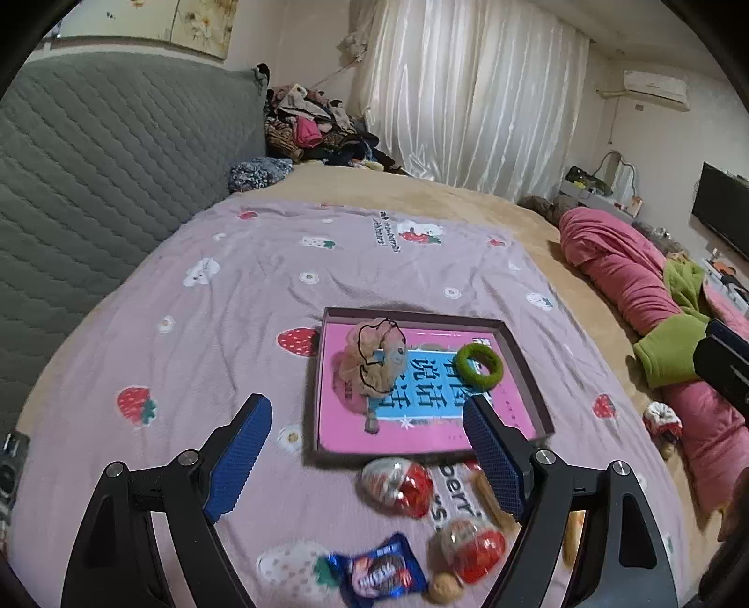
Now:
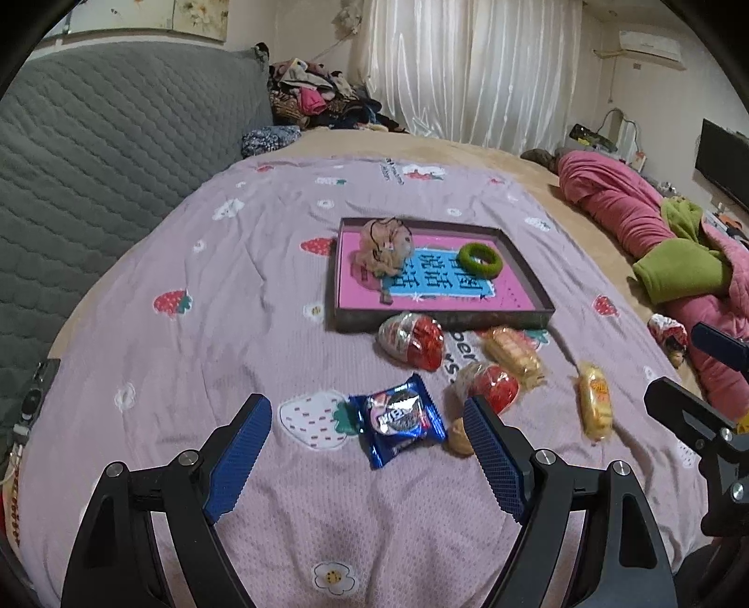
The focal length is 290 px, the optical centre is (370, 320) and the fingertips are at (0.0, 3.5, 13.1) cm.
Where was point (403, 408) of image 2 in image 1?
[385, 571]
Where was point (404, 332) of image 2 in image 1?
[391, 486]
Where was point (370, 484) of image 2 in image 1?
out of view
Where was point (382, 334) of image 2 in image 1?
[366, 478]
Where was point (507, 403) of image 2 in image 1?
[491, 568]
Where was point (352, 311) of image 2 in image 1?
[334, 453]
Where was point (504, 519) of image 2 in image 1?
out of view
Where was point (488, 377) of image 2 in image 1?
[475, 544]
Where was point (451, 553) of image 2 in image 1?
out of view
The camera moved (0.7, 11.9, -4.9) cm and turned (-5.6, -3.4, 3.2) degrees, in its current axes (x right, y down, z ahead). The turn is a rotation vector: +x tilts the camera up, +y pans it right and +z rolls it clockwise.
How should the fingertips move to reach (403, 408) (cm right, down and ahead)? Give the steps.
Match in image 1: (385, 571)
Lens distortion: too large to triangulate
Depth: about 24.8 cm
Right of the camera: about 2.9 cm
Down from the camera: about 7.8 cm
From the fingertips = (right, down, depth) - fingertips = (2.9, 7.8, 24.8) - (0.0, 3.5, 13.1) = (2.9, 4.3, 11.7) cm
Between the fingers? no
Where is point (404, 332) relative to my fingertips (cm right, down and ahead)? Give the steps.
Match in image 1: (391, 486)
Lens distortion: too large to triangulate
Depth: about 30.1 cm
Right of the camera = (x - centre x) * depth / focal length = (404 - 370) * 30.1 / 290 = 3.5 cm
Down from the camera = (y - centre y) * depth / focal length = (332 - 320) * 30.1 / 290 = 1.2 cm
From the fingertips = (right, down, depth) - fingertips = (3.5, 1.2, 30.1) - (0.0, 3.5, 13.1) = (3.5, -2.3, 17.0) cm
Between the fingers? no
